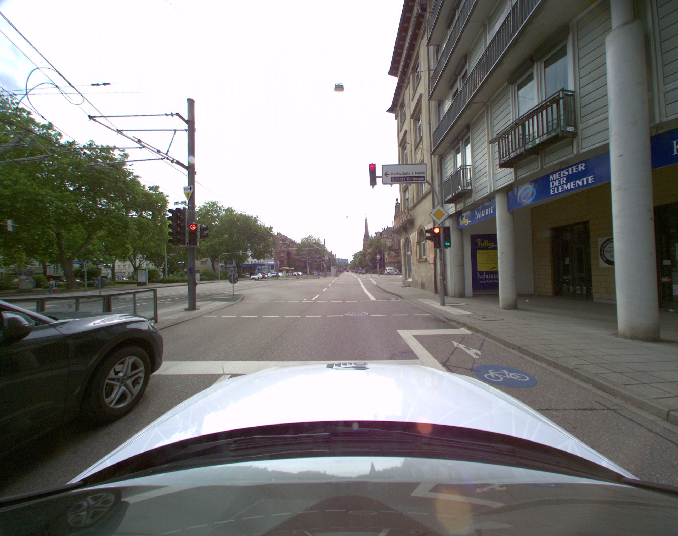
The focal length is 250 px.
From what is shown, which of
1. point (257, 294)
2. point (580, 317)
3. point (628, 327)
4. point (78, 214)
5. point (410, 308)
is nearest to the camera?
point (628, 327)

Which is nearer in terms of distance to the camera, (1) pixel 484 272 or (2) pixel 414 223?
(1) pixel 484 272

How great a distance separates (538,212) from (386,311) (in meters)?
8.95

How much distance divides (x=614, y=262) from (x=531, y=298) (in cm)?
619

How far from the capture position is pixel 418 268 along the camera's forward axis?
17.0 meters

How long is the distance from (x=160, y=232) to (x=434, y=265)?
42070 mm

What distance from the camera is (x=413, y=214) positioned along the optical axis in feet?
58.0

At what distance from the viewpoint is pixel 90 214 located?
26894 mm

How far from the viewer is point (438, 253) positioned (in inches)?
516

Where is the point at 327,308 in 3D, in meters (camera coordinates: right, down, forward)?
(-0.63, 1.58, 9.63)

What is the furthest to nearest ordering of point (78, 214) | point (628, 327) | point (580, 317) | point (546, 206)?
point (78, 214) > point (546, 206) > point (580, 317) > point (628, 327)

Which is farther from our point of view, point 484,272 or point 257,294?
point 257,294

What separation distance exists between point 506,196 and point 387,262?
65.5m

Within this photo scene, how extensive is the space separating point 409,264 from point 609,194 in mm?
16122

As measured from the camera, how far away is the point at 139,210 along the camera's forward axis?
3524 centimetres

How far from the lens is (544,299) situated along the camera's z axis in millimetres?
10094

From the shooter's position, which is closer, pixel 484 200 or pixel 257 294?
pixel 484 200

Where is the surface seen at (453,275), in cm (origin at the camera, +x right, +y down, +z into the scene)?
(529, 45, 1225)

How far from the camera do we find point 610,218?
4.87m

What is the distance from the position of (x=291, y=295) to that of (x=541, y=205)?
13375 mm

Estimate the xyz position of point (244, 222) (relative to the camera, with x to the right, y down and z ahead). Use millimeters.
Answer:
(-26820, -11672, 68558)

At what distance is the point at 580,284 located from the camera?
10.3 m

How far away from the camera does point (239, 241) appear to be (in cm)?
6889
